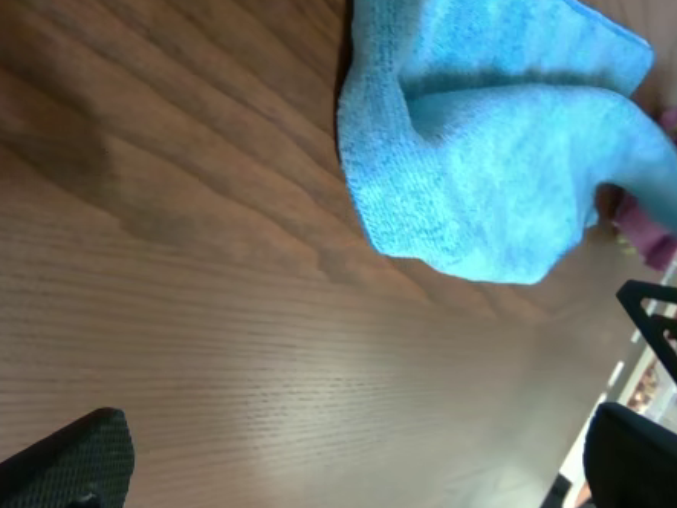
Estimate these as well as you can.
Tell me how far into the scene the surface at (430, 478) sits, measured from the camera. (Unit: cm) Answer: approximately 40.4 cm
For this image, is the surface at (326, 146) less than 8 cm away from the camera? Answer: no
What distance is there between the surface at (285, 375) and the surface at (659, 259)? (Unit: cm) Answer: approximately 40.3 cm
